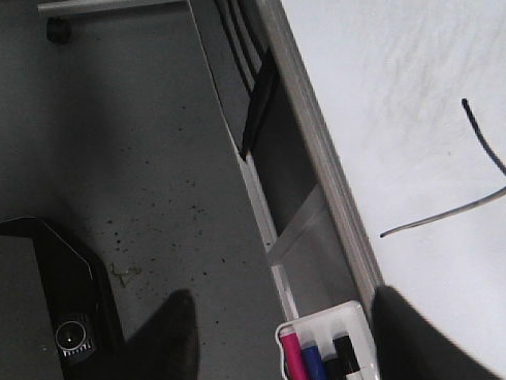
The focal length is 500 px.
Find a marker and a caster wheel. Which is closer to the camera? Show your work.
Marker: pixel (311, 352), depth ≈ 44.8 cm
Caster wheel: pixel (59, 29), depth ≈ 120.9 cm
Compare the depths: 44.8 < 120.9
Closer to the camera: marker
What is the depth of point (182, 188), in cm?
117.4
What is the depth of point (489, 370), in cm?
7.6
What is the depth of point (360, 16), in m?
0.333
